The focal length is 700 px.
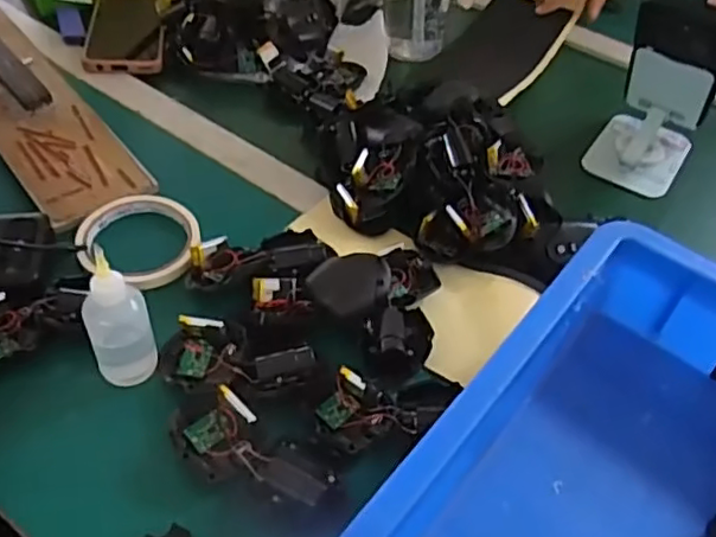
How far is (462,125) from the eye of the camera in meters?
0.618

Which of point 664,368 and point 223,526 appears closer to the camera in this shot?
point 223,526

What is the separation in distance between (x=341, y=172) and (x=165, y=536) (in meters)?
0.321

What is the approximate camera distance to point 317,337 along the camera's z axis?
19.00 inches

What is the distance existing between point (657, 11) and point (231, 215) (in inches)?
15.38

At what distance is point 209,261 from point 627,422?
1.028 ft

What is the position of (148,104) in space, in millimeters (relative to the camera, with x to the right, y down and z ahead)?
(-203, -159, 679)

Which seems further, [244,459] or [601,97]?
[601,97]

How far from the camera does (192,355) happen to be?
474 millimetres

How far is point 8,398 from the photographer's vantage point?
45.7cm

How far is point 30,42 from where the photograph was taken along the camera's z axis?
0.727 meters

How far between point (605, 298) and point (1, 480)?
1.346 ft

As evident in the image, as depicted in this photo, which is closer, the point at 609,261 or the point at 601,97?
the point at 609,261

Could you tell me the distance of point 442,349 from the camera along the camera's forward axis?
1.657 feet

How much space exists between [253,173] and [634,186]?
1.173ft

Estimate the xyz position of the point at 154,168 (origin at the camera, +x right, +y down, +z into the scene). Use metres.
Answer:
(-0.176, -0.086, 0.607)

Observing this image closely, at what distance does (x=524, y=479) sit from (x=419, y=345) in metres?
0.111

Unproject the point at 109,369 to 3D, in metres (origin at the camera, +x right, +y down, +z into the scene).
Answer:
(-0.162, 0.065, 0.462)

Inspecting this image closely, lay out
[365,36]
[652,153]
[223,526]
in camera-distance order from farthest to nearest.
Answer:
[365,36], [652,153], [223,526]

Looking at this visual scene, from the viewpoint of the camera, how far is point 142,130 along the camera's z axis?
0.643 metres

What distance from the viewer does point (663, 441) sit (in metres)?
0.463

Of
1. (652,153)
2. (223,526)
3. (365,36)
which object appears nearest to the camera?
(223,526)

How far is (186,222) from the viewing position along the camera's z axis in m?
0.563
